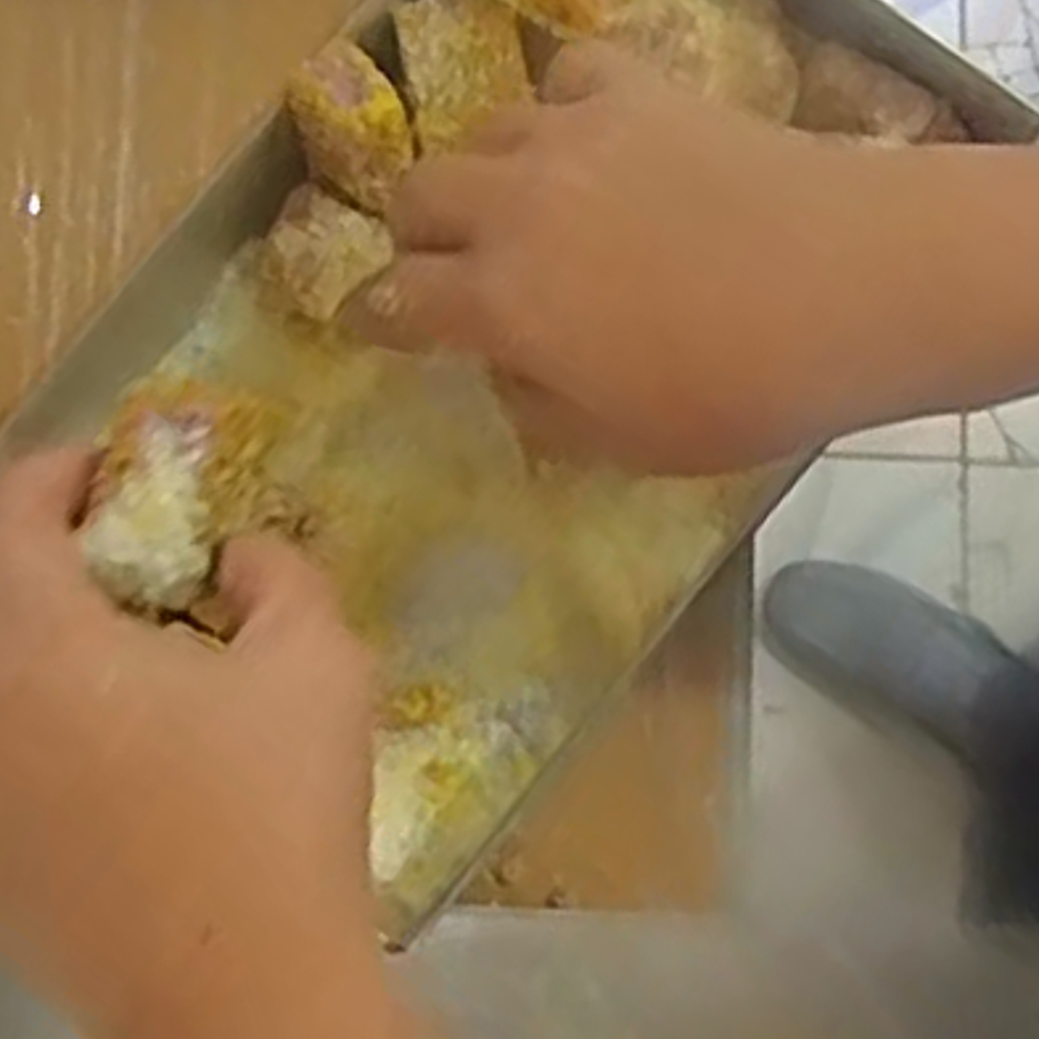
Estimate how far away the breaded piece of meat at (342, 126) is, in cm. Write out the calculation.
Opposite edges: (299, 66), (399, 185)
Actual span ≈ 4.0 cm
Span in pixels = sqrt((399 - 299)^2 + (185 - 66)^2) = 155 px
Focal length ≈ 1540 px
Depth = focal length * actual span / span in pixels = 1540 * 4.0 / 155 = 39.7 cm
